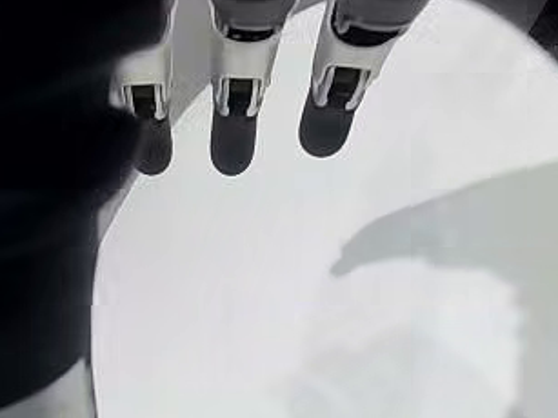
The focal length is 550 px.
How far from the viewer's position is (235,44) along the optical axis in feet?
0.483

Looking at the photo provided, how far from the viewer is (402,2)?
100 millimetres

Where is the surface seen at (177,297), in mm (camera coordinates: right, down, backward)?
(-74, 65, -399)

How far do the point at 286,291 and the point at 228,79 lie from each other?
153mm

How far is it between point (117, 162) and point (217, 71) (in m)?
0.111

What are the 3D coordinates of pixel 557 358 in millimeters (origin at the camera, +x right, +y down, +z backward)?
(80, 45, -176)

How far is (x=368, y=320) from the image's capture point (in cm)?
24.0

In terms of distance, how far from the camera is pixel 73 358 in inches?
2.54

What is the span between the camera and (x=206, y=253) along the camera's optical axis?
39.2 cm

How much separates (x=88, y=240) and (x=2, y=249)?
0.58 inches

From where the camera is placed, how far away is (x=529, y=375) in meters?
0.179

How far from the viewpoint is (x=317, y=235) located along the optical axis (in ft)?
0.980

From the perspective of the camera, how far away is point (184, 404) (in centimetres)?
32.6

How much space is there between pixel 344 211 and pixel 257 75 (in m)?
0.132

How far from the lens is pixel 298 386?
0.836ft

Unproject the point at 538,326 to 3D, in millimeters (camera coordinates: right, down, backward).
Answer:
(78, 37, -185)
